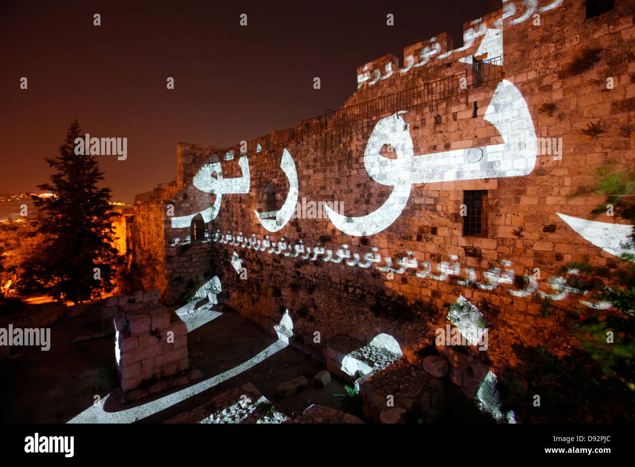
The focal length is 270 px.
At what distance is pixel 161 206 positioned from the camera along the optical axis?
466 inches

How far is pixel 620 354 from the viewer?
98.7 inches

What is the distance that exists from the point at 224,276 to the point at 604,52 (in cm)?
1271

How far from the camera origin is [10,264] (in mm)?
12398

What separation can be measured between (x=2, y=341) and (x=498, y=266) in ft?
40.6

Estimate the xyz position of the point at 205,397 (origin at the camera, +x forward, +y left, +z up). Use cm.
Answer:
(625, 257, -376)

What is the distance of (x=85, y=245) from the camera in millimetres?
12391

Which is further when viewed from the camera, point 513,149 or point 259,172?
point 259,172

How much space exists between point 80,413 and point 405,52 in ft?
38.8

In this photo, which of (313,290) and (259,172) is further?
(259,172)

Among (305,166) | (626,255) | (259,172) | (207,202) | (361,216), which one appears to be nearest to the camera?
(626,255)

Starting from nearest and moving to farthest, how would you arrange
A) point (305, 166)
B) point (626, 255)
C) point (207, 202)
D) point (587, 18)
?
point (626, 255)
point (587, 18)
point (305, 166)
point (207, 202)

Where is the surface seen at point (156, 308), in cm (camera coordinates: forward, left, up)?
(674, 398, -186)

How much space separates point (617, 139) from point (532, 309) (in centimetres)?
283

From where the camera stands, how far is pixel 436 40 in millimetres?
7297

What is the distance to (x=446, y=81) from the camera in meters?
6.41

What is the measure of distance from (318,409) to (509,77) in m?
6.72

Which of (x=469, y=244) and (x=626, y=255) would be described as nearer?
(x=626, y=255)

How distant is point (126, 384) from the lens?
20.2 feet

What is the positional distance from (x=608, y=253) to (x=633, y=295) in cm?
172

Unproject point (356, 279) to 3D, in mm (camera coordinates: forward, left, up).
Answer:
(7418, -1058, -1244)

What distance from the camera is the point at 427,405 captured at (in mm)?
4996
